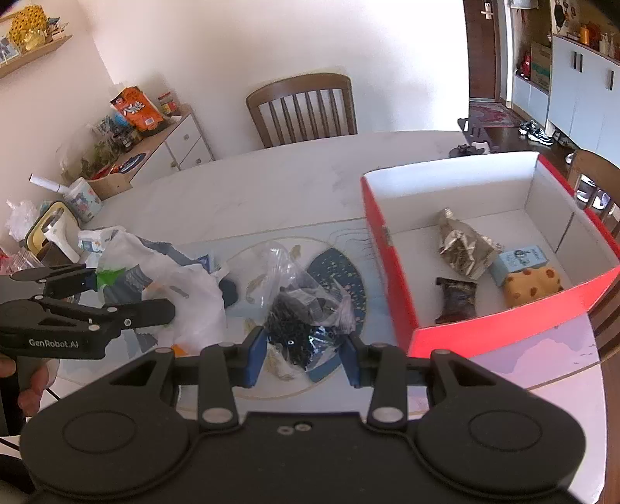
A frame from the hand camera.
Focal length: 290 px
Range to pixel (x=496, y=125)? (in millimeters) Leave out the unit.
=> 1742
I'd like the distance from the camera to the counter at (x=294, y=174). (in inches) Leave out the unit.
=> 20.3
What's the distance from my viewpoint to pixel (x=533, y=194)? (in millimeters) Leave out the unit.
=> 314
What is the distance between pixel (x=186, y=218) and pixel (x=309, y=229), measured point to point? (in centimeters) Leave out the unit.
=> 25.5
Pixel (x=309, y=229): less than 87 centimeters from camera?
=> yes
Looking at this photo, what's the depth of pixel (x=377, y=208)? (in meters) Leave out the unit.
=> 0.274
